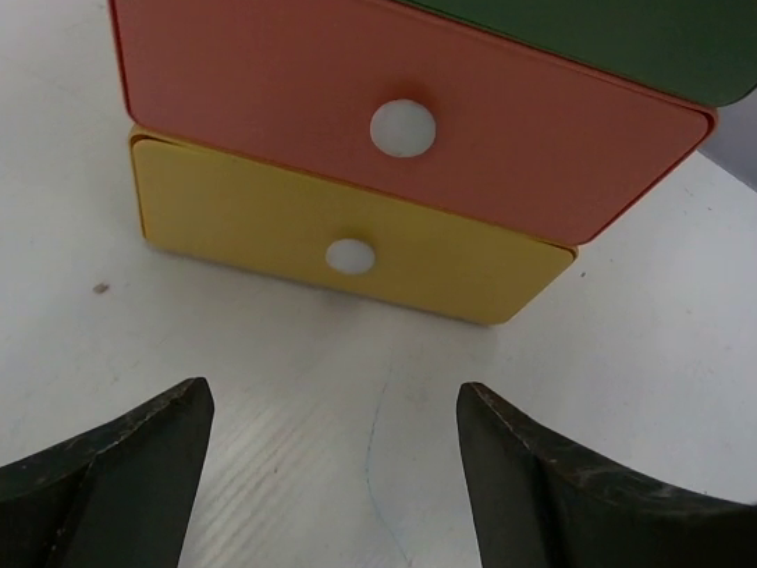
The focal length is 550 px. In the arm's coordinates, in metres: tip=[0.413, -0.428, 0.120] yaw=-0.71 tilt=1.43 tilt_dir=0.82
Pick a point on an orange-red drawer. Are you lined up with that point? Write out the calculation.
Orange-red drawer: at (548, 145)
Where the gripper would land if lowered straight down: (279, 483)
Gap right in the picture ≈ 0.064 m
Gap up in the picture ≈ 0.083 m
Picture right, in the arm's axes = (cos(yaw), sin(yaw)) = (cos(-0.71), sin(-0.71)) = (0.758, -0.652)
Picture up, in the arm's axes = (-sin(yaw), cos(yaw)) = (0.652, 0.758)
Move = gap right × picture right + gap up × picture up = 0.064 × (0.758, -0.652) + 0.083 × (0.652, 0.758) = (0.103, 0.021) m
Goal = tip + move = (0.413, -0.428) + (0.103, 0.021) = (0.516, -0.407) m
Distance to move = √(0.103² + 0.021²) = 0.105 m
Lined up (within 0.02 m)? 0.105 ≥ 0.02, so no
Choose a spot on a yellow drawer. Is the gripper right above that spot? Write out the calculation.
Yellow drawer: at (214, 205)
Where the gripper would land if lowered straight down: (279, 483)
Gap right in the picture ≈ -0.042 m
Gap up in the picture ≈ 0.097 m
Picture right, in the arm's axes = (cos(yaw), sin(yaw)) = (cos(-0.71), sin(-0.71)) = (0.758, -0.652)
Picture up, in the arm's axes = (-sin(yaw), cos(yaw)) = (0.652, 0.758)
Move = gap right × picture right + gap up × picture up = -0.042 × (0.758, -0.652) + 0.097 × (0.652, 0.758) = (0.031, 0.101) m
Goal = tip + move = (0.413, -0.428) + (0.031, 0.101) = (0.444, -0.327) m
Distance to move = √(0.031² + 0.101²) = 0.106 m
Lined up (within 0.02 m)? 0.106 ≥ 0.02, so no
